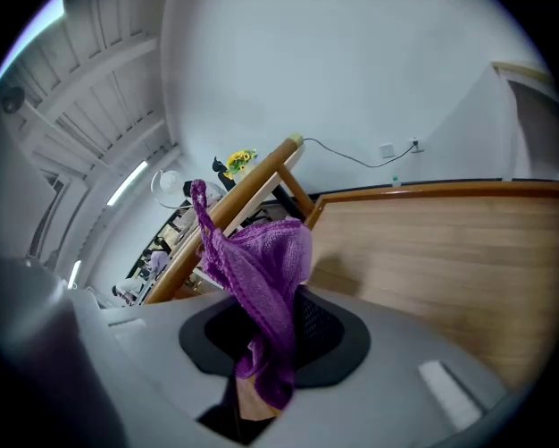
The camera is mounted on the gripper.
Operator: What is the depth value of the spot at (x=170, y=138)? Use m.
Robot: about 2.303 meters
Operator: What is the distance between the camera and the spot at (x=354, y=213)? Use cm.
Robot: about 18.2 centimeters
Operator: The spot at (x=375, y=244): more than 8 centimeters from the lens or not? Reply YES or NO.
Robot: YES
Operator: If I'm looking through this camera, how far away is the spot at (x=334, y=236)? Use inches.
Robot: about 7.1 inches
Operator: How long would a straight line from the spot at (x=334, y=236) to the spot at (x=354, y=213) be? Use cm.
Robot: about 4.8 centimeters
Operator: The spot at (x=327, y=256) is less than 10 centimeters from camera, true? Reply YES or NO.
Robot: NO
